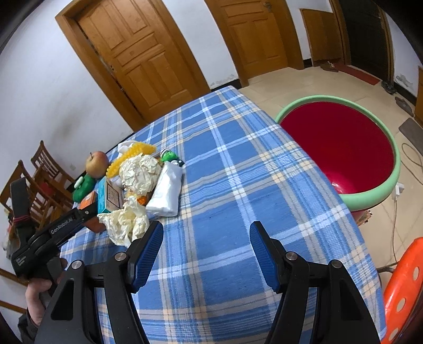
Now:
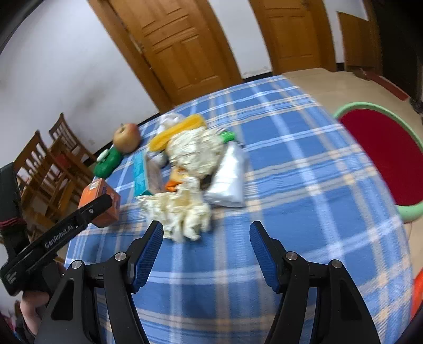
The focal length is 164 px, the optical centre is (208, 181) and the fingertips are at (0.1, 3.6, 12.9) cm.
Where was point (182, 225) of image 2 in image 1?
[131, 234]
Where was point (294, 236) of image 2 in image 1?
[219, 237]
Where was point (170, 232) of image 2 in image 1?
[122, 241]
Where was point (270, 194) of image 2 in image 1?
[200, 202]
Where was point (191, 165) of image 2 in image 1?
[133, 186]
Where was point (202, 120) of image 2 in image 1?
[147, 145]
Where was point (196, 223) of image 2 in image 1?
[140, 232]
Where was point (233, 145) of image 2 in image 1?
[167, 164]
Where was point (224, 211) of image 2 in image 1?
[164, 220]
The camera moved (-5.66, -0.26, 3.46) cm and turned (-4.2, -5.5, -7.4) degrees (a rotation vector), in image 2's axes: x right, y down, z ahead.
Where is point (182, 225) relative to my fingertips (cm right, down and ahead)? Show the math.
Match in image 1: (131, 234)
Lens distortion: too large to triangulate
Depth by eye ≈ 14.7 cm
Right of the camera ≈ -2.3 cm
Down from the camera ≈ 4.1 cm
From the fingertips = (right, down, depth) − fingertips = (-2.3, 4.1, 14.7) − (0.1, 3.6, 12.9) = (-2.4, 0.5, 1.8) cm
Is that point where the fingertips would close? no
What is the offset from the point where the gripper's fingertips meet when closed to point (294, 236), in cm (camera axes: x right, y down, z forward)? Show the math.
Match in image 1: (219, 237)
Lens distortion: too large to triangulate
Depth by eye ≈ 12.3 cm
Right of the camera ≈ 7.6 cm
Down from the camera ≈ 4.8 cm
From the fingertips = (right, down, depth) − fingertips = (7.6, 4.8, 12.3) − (0.1, 3.6, 12.9) = (7.5, 1.2, -0.6) cm
Is that point where the fingertips would close? no
